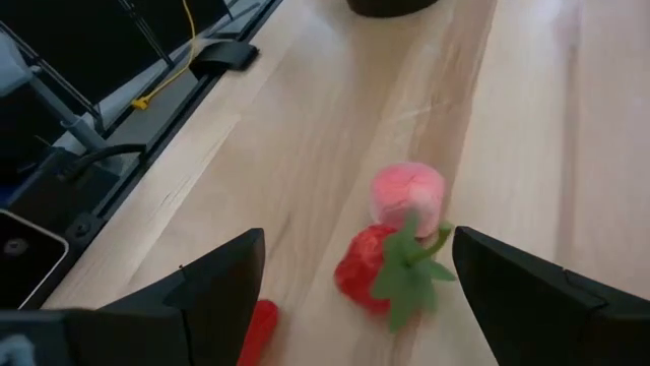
Centering the claw on the red strawberry near (381, 268) means moving it 8 millimeters to the right and 9 millimeters down.
Looking through the camera, the red strawberry near (381, 268) is about 110 millimeters away.
